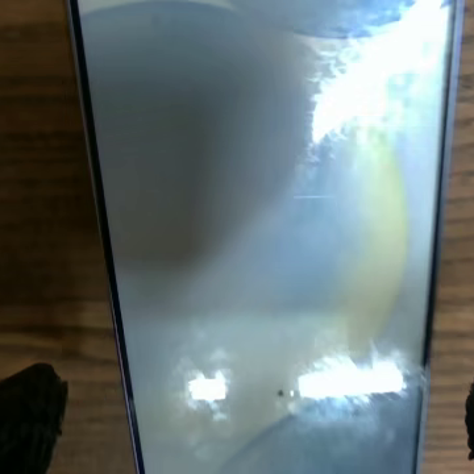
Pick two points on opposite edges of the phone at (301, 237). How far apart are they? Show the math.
Physical span ≈ 7.5 cm
Edges: (103, 237), (437, 237)
Span in the image = 437 - 103 = 334 px
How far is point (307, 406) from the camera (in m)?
0.108
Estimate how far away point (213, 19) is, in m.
0.082
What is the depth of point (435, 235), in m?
0.098
